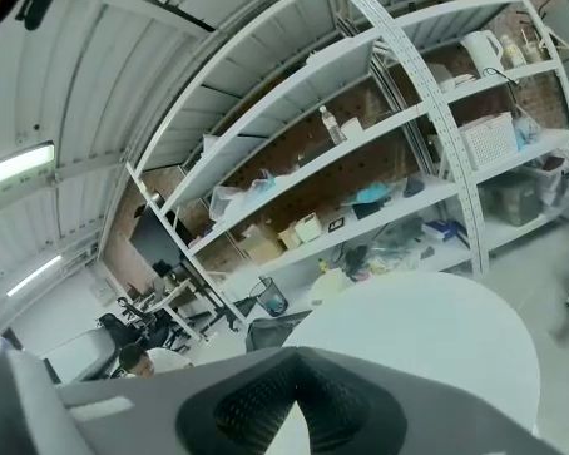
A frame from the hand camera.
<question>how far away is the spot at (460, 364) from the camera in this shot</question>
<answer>15.7 cm</answer>
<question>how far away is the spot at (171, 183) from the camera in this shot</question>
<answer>214.1 cm</answer>
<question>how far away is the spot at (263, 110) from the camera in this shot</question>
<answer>93.8 cm</answer>
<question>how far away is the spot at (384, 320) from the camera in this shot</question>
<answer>31.7 cm</answer>
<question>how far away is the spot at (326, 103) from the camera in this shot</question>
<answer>131.8 cm</answer>
